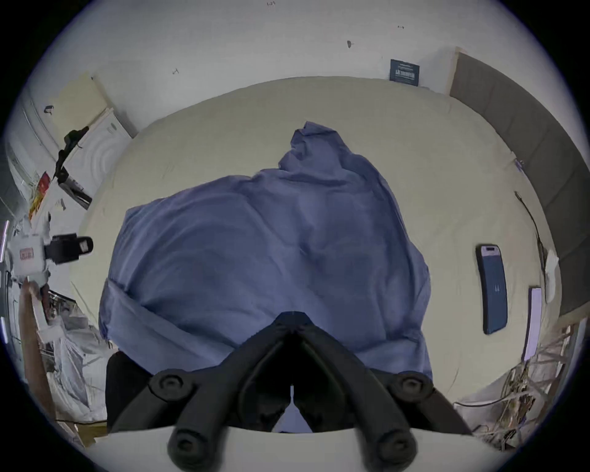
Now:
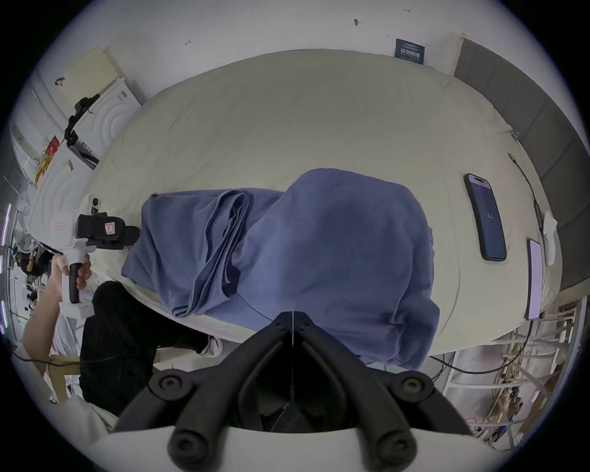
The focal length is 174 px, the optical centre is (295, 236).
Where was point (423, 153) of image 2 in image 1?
[440, 233]
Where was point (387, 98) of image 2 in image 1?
[398, 152]
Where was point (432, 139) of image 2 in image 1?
[448, 208]
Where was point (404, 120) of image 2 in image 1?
[419, 186]
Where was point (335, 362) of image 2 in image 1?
on the gripper
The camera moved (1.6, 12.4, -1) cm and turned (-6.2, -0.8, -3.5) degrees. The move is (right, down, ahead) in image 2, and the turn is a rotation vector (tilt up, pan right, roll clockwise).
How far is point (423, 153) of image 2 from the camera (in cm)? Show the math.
Same point in image 1: (440, 233)
Lens distortion: too large to triangulate
Depth ≈ 21.5 cm
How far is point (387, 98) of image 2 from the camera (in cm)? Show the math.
Same point in image 1: (398, 152)
Lens distortion: too large to triangulate
Depth ≈ 27.4 cm
